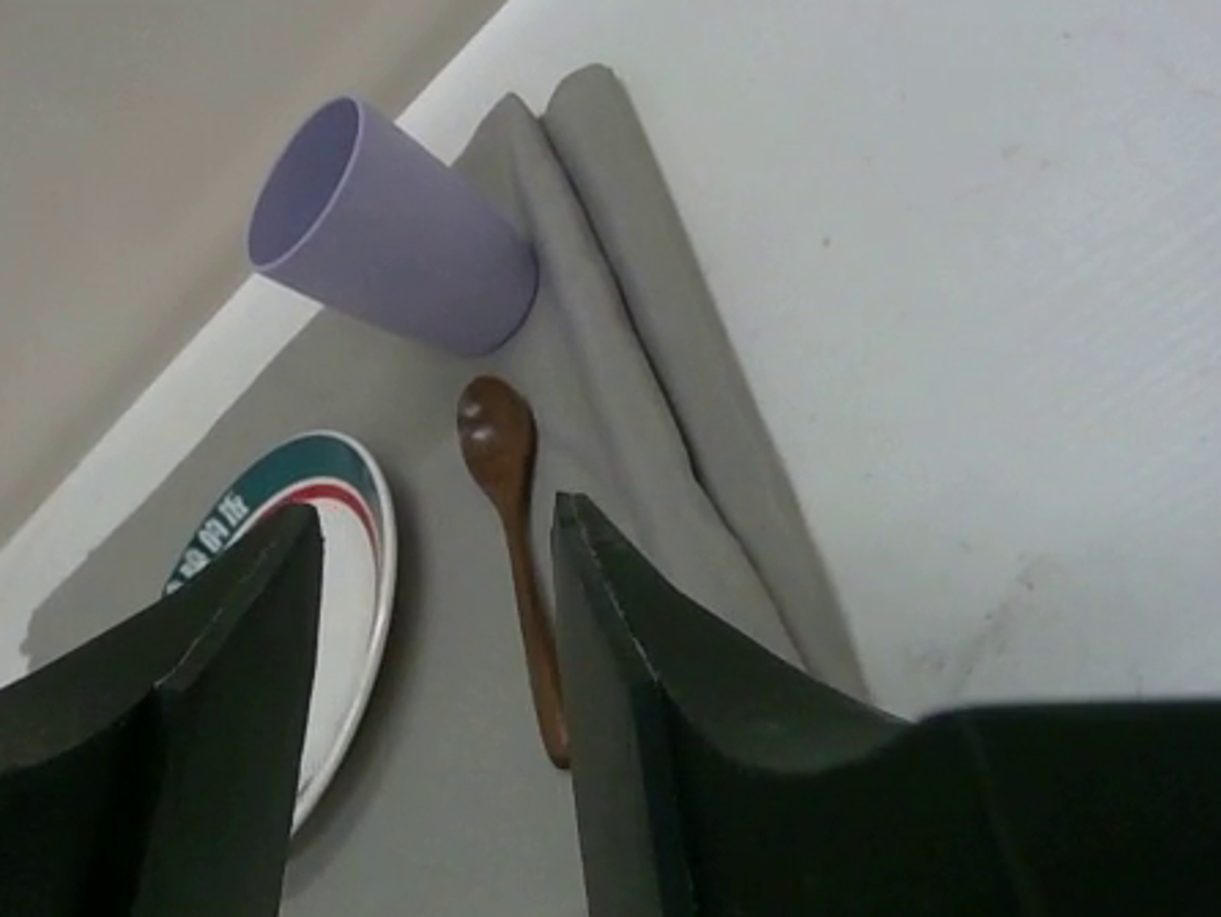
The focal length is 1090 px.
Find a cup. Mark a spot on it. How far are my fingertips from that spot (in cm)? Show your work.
Where the fingertips would meet: pixel (435, 523), depth: about 14.9 cm
Cup: pixel (392, 228), depth: about 39.8 cm
Forward = object depth - fingertip depth = 39.8 - 14.9 = 24.9 cm
Right of the fingertips: about -2.4 cm
Down from the fingertips: about -7.6 cm
Total distance = sqrt(forward^2 + right^2 + down^2) = sqrt(24.9^2 + (-2.4)^2 + (-7.6)^2) = 26.1 cm
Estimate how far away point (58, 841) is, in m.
0.056
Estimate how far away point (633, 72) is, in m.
0.484
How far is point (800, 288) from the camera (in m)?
0.350
